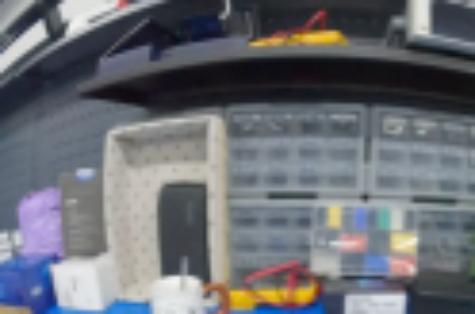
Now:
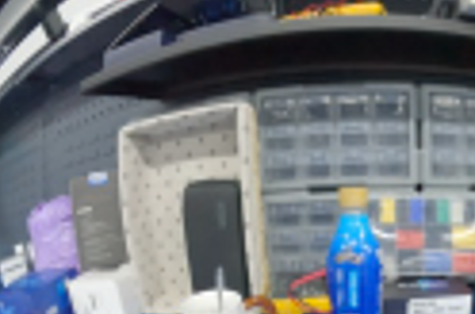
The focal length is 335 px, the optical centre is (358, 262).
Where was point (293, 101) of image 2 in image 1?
[259, 116]
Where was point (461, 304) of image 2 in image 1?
[395, 301]
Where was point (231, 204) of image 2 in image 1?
[199, 204]
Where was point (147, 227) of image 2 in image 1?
[125, 221]
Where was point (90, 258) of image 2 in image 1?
[72, 246]
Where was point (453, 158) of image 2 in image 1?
[398, 172]
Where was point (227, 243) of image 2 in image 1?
[194, 238]
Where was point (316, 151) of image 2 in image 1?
[275, 162]
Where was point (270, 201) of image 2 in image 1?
[233, 204]
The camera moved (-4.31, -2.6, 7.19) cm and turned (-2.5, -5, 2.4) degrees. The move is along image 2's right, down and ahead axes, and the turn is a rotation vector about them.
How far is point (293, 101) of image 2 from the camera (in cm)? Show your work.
Same point in image 1: (259, 116)
Lens distortion: too large to triangulate
Depth ~ 52.4 cm
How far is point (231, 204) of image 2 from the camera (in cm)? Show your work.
Same point in image 1: (199, 204)
Lens distortion: too large to triangulate
Depth ~ 48.4 cm
